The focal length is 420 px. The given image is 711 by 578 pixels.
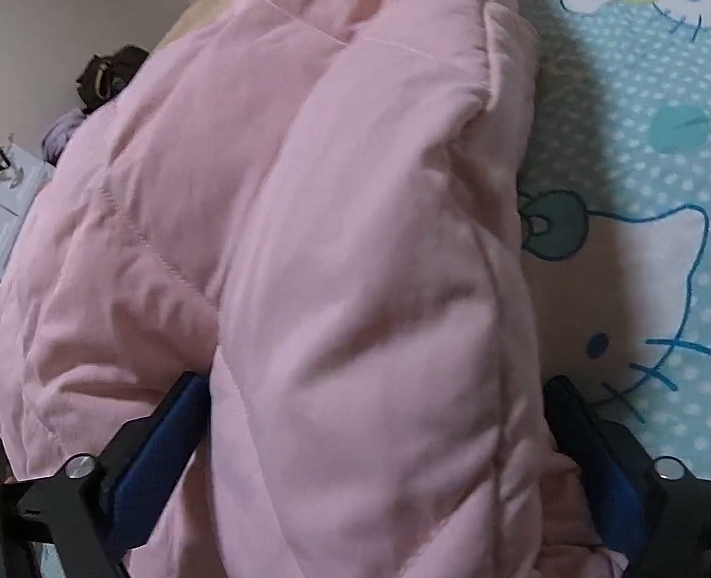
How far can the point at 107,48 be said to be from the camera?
6.433 feet

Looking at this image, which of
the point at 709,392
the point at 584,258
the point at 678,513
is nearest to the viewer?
the point at 678,513

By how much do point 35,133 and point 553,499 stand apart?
2.435m

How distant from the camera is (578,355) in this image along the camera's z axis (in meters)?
0.098

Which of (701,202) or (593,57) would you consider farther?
(593,57)

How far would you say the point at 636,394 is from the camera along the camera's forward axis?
0.275 ft

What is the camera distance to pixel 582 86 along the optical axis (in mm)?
122

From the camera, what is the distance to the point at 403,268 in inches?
2.65

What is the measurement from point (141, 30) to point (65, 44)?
0.633 m

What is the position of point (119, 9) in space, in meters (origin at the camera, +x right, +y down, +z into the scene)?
(-1.648, -1.856, 2.027)

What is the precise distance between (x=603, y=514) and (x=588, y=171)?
98 mm

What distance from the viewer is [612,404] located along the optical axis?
0.287 ft

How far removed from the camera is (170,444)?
0.093 m

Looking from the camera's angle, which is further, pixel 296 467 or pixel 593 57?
pixel 593 57

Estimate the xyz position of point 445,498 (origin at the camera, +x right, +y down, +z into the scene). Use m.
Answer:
(0.014, 0.035, 0.062)

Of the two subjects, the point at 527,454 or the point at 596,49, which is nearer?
the point at 527,454

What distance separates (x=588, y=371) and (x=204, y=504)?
0.113 metres

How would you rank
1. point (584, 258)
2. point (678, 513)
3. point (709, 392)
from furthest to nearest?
point (584, 258), point (709, 392), point (678, 513)

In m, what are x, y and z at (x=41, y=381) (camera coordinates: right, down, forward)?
(-0.110, 0.034, 0.113)

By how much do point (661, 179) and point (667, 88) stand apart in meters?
0.040

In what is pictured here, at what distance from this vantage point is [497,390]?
64mm

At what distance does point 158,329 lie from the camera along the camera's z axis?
0.114 meters

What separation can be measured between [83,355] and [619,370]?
15.6 cm
